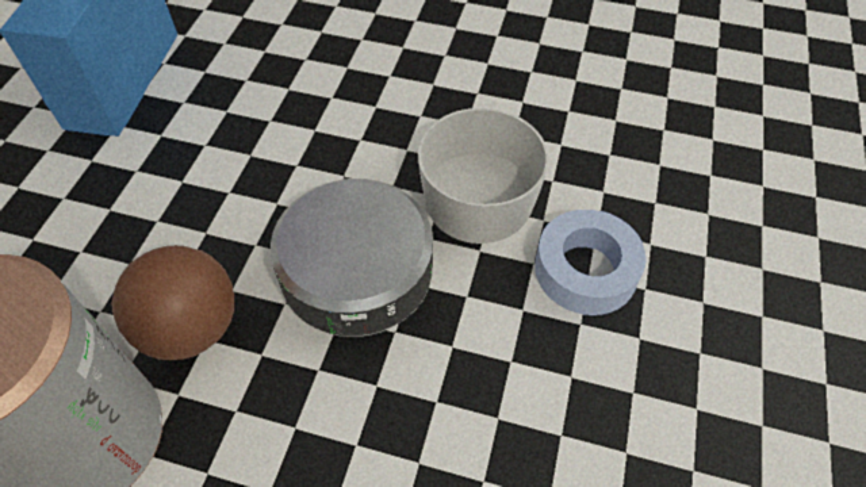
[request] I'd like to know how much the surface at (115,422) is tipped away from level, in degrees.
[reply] 90
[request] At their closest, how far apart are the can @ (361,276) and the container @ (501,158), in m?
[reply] 0.010
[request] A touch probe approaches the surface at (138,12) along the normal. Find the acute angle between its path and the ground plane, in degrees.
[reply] 0
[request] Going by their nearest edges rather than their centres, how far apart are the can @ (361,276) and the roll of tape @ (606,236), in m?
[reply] 0.058
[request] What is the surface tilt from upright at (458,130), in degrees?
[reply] 5
